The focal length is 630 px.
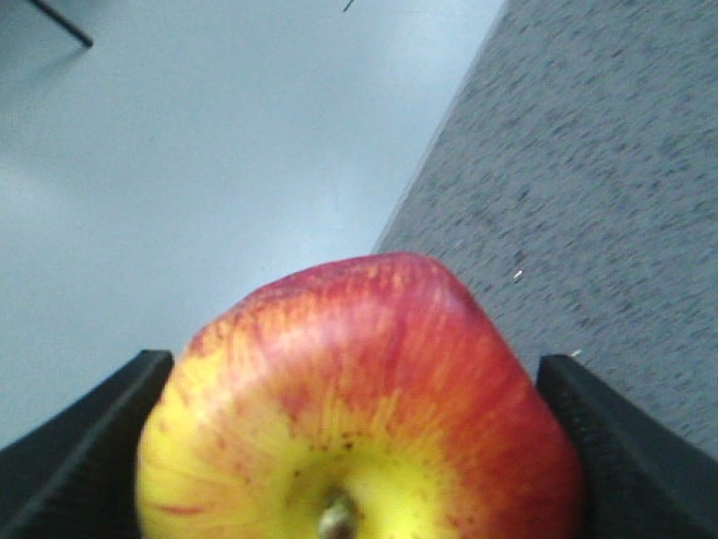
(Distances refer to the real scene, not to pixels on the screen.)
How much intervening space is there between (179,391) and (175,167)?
48.92 inches

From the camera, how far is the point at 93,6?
4.416ft

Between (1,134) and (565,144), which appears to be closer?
(565,144)

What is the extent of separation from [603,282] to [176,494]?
0.27m

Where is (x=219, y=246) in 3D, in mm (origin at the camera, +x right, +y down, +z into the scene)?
(-274, -47, 1231)

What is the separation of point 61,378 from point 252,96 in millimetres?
669

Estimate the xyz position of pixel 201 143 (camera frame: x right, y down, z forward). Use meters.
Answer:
(-0.319, -0.258, 1.267)

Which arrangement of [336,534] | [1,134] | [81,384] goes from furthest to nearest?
[1,134] > [81,384] > [336,534]

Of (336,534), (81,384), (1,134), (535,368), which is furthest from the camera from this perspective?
(1,134)

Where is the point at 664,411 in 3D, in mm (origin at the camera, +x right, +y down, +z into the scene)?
(141, 66, 295)

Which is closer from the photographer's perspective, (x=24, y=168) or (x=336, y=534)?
(x=336, y=534)

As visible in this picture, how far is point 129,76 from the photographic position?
4.292 feet

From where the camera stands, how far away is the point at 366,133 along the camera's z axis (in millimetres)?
1236

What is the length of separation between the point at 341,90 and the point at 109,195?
516mm

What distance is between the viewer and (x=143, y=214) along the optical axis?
1.26 m

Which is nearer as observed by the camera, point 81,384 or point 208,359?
point 208,359

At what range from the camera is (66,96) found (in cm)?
131.6

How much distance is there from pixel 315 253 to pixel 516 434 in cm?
112.4

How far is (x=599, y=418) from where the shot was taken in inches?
3.60

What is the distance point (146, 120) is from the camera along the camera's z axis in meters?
1.29

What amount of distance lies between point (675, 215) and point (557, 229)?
0.06 meters

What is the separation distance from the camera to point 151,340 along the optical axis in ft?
3.98

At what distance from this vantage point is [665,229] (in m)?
0.31
